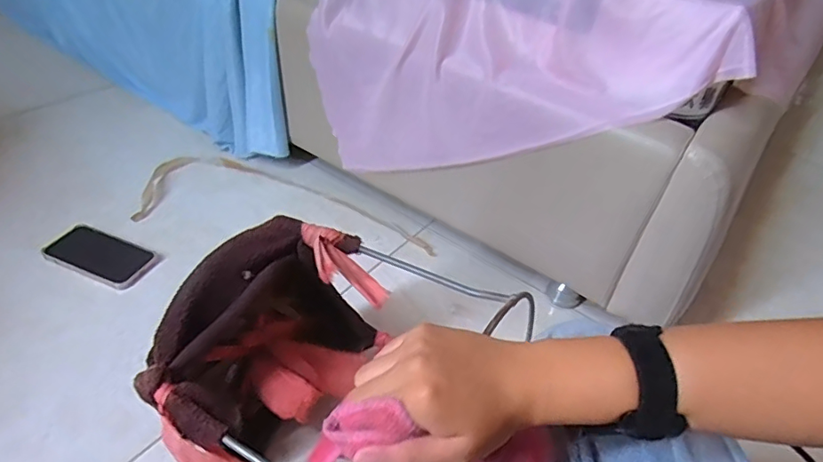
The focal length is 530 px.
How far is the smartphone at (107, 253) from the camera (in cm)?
76.1
